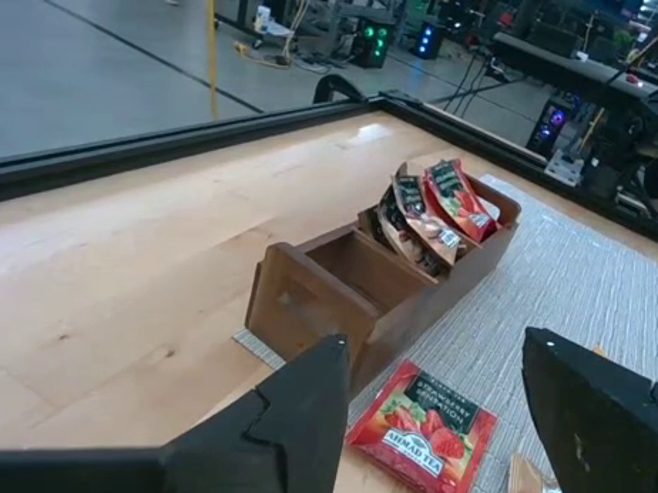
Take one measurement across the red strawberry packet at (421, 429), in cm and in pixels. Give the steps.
Actual size ≈ 6.5 cm
Opposite edges: (376, 396), (476, 468)
Size in pixels = √((476 − 376)² + (468 − 396)²) = 123 px
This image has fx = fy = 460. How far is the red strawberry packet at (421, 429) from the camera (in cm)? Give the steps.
Distance from the camera = focal length × actual size ÷ size in pixels = 460 × 6.5 ÷ 123 = 24.3 cm
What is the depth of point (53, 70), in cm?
249.4
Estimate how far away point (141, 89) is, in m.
2.646
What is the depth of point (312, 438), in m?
0.073
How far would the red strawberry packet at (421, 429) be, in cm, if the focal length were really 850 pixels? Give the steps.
Distance from the camera = focal length × actual size ÷ size in pixels = 850 × 6.5 ÷ 123 = 44.9 cm
